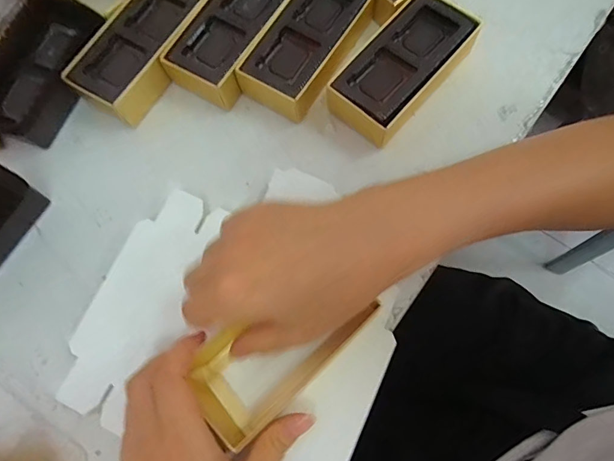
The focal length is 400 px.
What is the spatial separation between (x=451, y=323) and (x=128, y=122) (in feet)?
1.169

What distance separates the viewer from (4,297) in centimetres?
29.6

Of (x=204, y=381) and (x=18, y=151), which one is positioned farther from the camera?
(x=18, y=151)

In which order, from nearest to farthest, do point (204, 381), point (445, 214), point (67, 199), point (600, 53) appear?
point (445, 214) → point (204, 381) → point (67, 199) → point (600, 53)

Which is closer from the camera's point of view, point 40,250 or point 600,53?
point 40,250

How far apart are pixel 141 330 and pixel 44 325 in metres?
0.077

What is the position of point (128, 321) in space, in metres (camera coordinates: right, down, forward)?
(-0.119, 0.061, 0.272)

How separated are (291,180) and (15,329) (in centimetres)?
22.1

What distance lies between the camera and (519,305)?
434mm

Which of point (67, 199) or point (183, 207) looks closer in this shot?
point (183, 207)

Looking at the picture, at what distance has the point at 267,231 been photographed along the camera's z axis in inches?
7.83

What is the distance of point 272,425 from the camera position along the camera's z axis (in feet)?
0.751

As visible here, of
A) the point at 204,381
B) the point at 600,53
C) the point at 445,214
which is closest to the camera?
the point at 445,214

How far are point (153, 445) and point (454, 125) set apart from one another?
0.290 meters

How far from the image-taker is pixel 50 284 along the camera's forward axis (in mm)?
299

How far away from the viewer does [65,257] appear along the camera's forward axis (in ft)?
1.003

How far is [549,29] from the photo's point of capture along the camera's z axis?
12.99 inches

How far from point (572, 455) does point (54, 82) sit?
1.619ft

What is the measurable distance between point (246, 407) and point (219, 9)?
296 millimetres

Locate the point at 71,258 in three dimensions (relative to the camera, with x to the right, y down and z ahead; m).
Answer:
(-0.175, 0.021, 0.306)

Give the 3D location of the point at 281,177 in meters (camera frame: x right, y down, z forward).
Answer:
(-0.018, -0.038, 0.291)

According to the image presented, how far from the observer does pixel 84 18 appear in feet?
1.126

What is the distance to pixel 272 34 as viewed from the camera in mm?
311
